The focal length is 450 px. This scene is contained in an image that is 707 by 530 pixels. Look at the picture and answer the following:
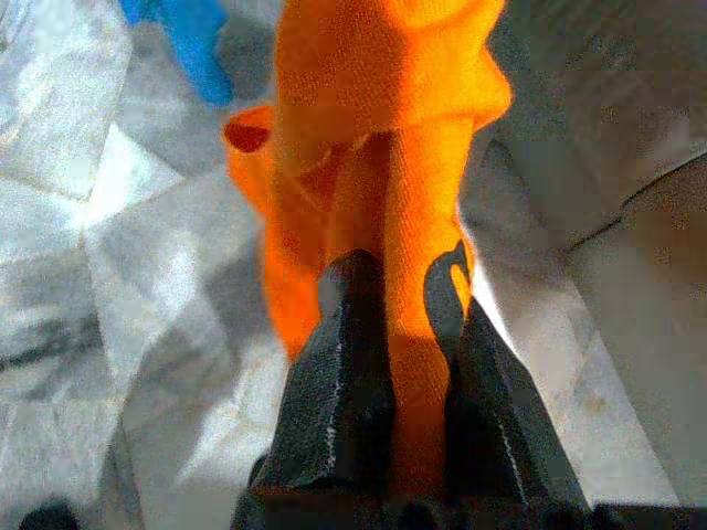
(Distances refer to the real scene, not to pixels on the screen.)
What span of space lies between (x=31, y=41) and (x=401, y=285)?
3.124 ft

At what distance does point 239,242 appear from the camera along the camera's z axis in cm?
65.2

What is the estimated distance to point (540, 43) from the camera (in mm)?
448

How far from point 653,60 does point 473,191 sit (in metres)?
0.36

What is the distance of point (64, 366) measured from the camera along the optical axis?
0.60 meters

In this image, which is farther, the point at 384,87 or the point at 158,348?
the point at 158,348

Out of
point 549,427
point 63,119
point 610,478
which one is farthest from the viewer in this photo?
point 63,119

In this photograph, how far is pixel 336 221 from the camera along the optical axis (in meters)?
0.09

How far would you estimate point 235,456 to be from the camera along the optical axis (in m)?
0.57

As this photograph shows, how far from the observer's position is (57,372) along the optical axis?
0.59 meters

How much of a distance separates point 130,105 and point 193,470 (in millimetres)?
559

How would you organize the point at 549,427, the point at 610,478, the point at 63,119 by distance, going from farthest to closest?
1. the point at 63,119
2. the point at 610,478
3. the point at 549,427

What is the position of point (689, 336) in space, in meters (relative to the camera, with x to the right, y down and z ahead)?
(0.318, 0.068, 0.420)

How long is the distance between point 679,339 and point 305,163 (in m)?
0.49

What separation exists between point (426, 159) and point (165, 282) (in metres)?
0.63

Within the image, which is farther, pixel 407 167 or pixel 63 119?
pixel 63 119

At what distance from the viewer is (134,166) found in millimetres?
683

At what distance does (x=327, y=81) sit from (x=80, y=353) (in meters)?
0.66

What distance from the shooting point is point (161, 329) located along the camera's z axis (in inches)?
24.19

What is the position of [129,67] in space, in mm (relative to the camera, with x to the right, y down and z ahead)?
(-368, -324, 735)

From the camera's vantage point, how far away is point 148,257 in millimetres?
642

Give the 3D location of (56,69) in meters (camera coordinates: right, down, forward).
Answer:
(-0.486, -0.322, 0.733)

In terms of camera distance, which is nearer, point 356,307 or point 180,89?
point 356,307
